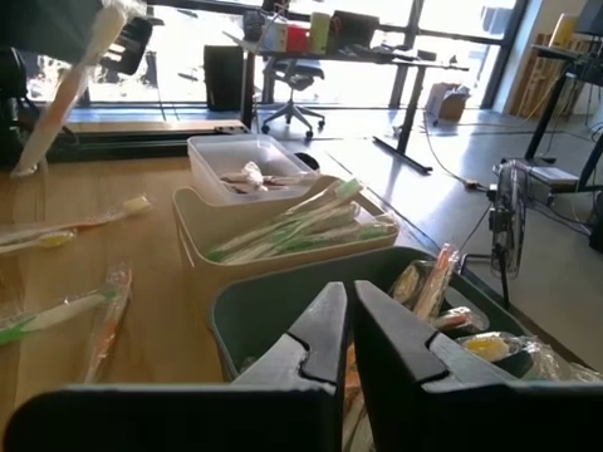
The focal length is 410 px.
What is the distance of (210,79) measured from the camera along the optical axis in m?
3.367

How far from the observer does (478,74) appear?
477.5 centimetres

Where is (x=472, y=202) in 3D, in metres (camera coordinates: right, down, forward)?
(1.136, -0.154, 2.655)

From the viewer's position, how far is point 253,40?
2.343 metres

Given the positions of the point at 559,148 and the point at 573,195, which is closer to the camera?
the point at 573,195

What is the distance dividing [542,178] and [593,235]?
0.536 metres

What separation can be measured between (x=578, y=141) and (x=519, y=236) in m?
3.056

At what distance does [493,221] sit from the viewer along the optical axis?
1749mm

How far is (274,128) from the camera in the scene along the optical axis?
11.349 ft

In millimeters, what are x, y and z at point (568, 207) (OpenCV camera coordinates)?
(1900, -130, 2816)

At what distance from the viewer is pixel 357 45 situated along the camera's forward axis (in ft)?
8.158

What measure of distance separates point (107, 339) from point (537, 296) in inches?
77.99

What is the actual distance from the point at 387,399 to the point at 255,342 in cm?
25.4

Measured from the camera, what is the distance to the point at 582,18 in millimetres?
2612

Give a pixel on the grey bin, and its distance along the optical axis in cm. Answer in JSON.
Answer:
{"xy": [282, 301], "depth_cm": 31.8}

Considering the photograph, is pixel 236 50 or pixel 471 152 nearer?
pixel 236 50

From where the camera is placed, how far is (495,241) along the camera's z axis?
171.9 cm

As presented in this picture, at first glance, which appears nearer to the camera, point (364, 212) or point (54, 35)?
point (54, 35)
